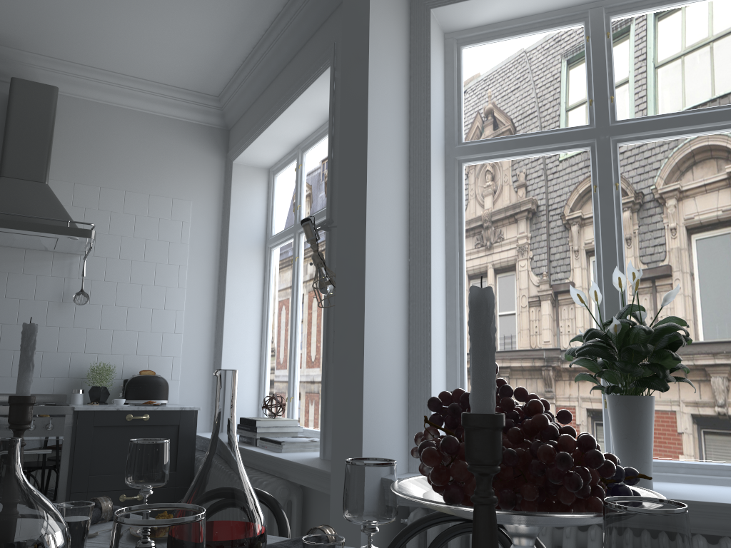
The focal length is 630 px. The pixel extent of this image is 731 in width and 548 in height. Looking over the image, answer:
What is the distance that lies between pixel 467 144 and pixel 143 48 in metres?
2.45

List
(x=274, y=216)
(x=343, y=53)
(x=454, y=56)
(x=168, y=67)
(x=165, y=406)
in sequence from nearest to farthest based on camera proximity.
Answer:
(x=343, y=53), (x=454, y=56), (x=165, y=406), (x=168, y=67), (x=274, y=216)

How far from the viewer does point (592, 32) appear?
2794 mm

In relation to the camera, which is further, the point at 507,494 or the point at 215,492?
the point at 215,492

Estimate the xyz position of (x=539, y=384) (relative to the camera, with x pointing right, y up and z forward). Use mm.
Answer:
(732, -465, 2668)

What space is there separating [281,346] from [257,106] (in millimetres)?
1702

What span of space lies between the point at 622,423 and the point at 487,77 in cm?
169

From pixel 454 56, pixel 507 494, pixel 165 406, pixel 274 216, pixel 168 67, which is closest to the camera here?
pixel 507 494

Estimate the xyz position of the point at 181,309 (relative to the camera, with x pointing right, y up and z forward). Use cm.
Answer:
(-134, -26, 462)

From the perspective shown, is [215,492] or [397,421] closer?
[215,492]

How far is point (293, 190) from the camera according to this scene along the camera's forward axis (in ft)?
15.2

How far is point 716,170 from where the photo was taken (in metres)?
2.54

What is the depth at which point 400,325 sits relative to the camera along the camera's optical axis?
101 inches

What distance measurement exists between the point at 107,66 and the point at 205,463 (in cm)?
414

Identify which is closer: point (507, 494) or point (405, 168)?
point (507, 494)

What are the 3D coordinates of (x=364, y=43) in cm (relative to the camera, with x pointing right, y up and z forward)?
(0, 92, 254)

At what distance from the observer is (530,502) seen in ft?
2.52

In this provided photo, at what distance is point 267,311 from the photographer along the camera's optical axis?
4.80 metres

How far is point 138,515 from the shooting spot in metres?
0.58

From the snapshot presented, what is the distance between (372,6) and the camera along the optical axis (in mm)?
2583

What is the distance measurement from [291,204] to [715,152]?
9.39ft

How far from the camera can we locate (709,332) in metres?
2.45

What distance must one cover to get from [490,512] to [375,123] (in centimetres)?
207
